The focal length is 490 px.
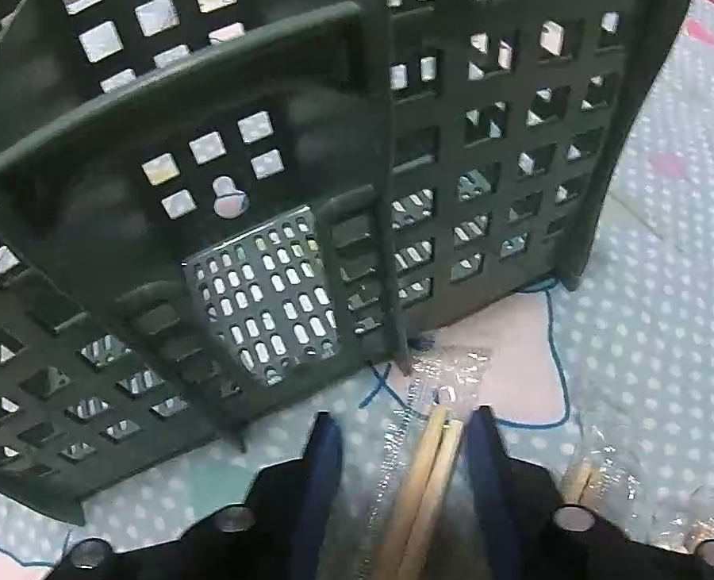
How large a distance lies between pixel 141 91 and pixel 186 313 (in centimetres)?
4.5

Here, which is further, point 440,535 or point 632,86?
point 440,535

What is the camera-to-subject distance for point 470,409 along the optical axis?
0.12 metres

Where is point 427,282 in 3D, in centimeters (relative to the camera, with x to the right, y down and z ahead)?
(1.6, -0.2, 11.2)

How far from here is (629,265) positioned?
5.35 inches

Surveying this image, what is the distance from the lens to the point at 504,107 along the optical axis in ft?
0.25

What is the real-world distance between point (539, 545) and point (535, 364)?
6.1 cm

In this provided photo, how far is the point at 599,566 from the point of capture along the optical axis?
2.36 inches

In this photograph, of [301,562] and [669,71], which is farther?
[669,71]

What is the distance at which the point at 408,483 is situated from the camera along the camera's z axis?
109 millimetres

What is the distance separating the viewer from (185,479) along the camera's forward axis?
11.7 cm

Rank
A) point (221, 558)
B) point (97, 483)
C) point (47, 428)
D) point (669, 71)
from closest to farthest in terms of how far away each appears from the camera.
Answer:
point (221, 558)
point (47, 428)
point (97, 483)
point (669, 71)

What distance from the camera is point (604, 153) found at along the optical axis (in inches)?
3.84

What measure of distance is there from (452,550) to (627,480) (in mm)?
48

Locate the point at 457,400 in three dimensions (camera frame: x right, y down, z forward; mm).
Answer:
(25, 28, 121)

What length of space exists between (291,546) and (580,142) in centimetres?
9.7

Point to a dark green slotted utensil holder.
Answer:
(255, 142)

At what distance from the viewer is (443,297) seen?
0.12m
